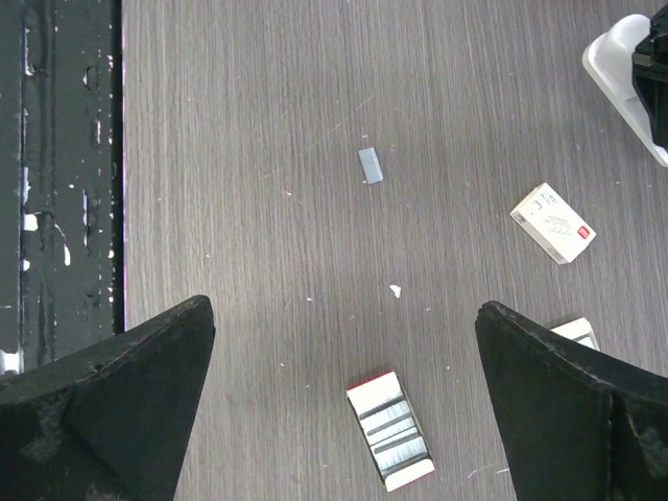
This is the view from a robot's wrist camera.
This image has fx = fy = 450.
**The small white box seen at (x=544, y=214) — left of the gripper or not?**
No.

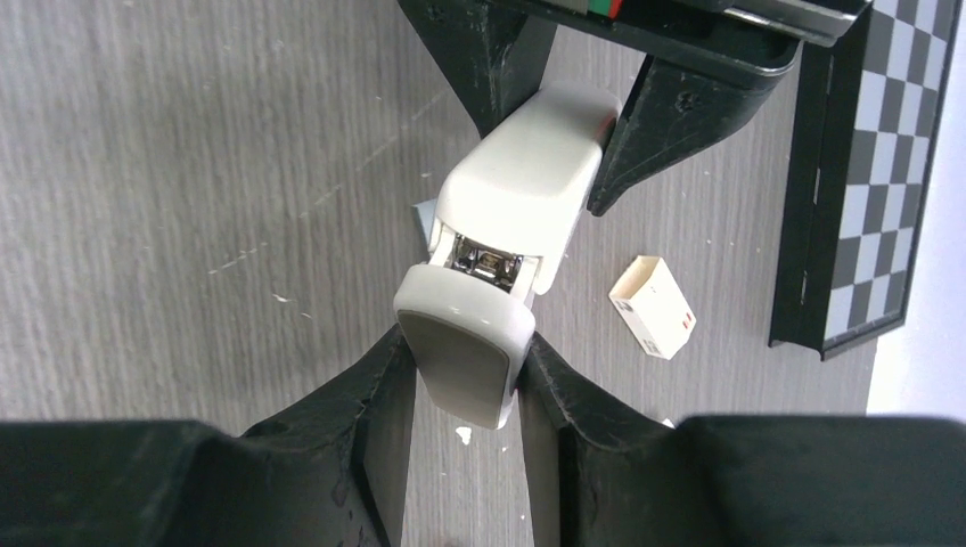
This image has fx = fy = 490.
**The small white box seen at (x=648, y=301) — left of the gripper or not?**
No.

